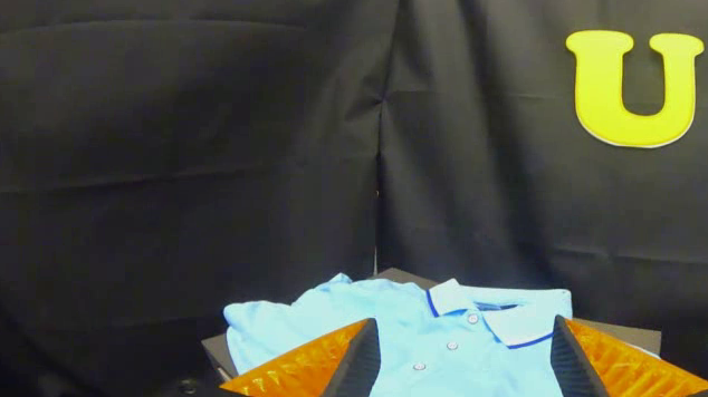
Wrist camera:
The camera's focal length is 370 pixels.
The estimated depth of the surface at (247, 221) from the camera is 782 millimeters.
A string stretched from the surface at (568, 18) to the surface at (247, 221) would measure 934 millimeters.
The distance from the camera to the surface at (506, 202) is 823 millimeters.
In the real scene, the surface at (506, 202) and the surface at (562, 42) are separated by 481 millimeters, point to point.
